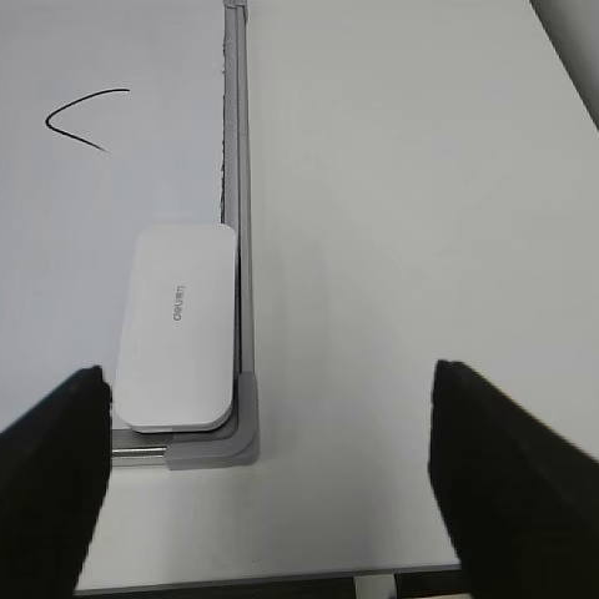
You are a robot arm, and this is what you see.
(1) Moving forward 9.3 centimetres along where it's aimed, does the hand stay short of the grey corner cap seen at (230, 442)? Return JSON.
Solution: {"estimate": true}
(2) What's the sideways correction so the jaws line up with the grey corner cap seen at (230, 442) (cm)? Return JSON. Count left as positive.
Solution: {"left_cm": 1.7}
